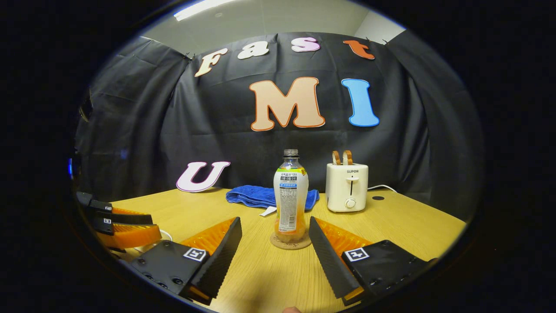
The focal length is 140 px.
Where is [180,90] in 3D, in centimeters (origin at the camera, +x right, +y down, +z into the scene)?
(-79.7, -63.7, 78.6)

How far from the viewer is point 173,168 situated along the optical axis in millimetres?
775

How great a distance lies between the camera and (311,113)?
0.631 metres

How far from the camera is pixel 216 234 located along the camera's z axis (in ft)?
0.326

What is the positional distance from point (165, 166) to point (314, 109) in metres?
1.034

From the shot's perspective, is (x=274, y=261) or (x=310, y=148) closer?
(x=274, y=261)

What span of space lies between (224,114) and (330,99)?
609 mm

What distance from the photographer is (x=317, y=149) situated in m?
0.655

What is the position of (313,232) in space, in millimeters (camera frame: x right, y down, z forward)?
(36, 85, 122)

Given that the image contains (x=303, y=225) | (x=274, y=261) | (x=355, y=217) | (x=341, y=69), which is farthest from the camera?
(x=341, y=69)

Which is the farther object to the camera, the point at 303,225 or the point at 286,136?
the point at 286,136

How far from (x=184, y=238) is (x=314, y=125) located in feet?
2.277

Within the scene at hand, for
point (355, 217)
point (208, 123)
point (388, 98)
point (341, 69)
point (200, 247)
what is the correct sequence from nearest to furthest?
point (200, 247), point (355, 217), point (388, 98), point (341, 69), point (208, 123)

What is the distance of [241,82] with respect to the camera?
2.284 feet

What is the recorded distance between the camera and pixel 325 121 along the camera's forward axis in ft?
2.059

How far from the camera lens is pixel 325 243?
0.087 m

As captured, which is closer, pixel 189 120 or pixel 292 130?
pixel 292 130

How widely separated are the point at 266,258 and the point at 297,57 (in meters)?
1.002

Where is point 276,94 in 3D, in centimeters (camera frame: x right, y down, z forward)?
(-1.1, -37.4, 64.3)

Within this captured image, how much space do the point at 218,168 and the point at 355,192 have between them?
73.1 cm

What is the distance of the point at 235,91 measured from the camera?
0.714 m

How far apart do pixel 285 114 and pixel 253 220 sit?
21.43 inches

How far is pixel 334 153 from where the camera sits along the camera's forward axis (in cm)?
48.7
